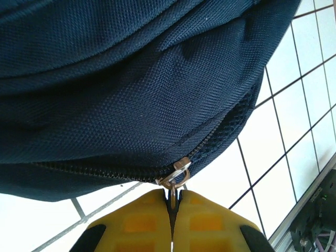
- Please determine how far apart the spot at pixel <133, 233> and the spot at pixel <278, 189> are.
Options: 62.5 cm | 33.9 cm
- 33.9 cm
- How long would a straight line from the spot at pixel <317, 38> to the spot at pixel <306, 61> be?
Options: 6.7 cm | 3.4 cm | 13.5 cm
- 6.7 cm
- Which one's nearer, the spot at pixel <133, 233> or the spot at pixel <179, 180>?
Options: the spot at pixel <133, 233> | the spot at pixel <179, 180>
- the spot at pixel <133, 233>
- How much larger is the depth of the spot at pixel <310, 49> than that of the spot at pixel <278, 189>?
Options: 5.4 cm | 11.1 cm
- 5.4 cm
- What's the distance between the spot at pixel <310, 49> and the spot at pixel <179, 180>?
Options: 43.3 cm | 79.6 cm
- 43.3 cm
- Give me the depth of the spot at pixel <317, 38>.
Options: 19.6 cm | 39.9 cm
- 39.9 cm
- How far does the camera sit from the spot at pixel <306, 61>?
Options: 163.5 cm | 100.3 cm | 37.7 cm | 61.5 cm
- 37.7 cm
